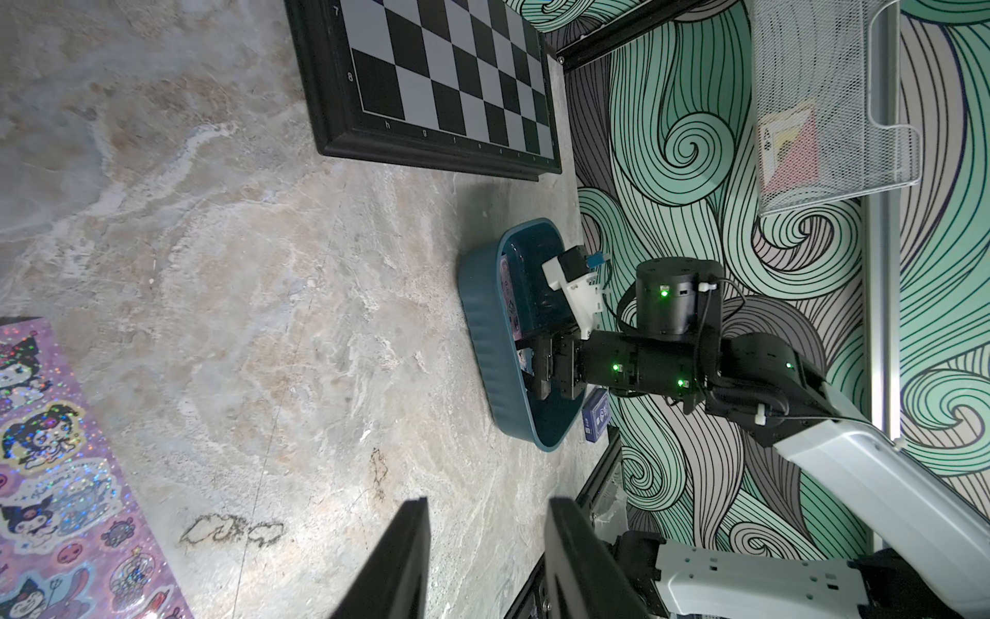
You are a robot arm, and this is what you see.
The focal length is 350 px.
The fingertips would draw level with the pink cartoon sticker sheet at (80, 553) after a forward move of 3.7 centimetres.
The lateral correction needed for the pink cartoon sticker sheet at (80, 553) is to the left.
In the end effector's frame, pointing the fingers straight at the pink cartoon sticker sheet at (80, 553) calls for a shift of 19.5 centimetres to the left and 8.1 centimetres down.
